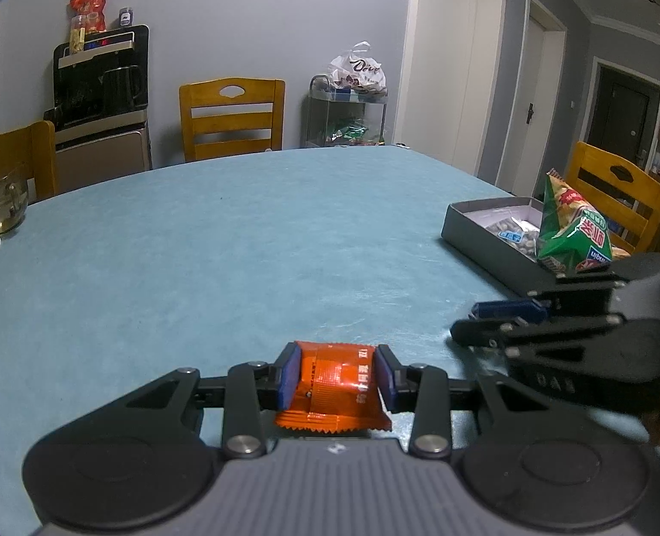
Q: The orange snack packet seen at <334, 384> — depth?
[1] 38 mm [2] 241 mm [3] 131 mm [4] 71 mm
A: 3
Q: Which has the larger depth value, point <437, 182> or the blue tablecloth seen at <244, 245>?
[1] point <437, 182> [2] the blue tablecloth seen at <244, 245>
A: 1
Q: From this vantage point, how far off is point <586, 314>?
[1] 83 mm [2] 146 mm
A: 2
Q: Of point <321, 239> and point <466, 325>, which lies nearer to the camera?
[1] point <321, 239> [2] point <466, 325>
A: 2
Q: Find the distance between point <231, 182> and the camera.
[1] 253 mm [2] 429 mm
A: 2
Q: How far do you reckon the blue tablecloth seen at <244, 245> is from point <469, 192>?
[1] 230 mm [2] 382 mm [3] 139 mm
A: 2
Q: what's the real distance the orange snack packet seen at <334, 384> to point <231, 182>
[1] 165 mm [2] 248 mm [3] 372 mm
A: 3
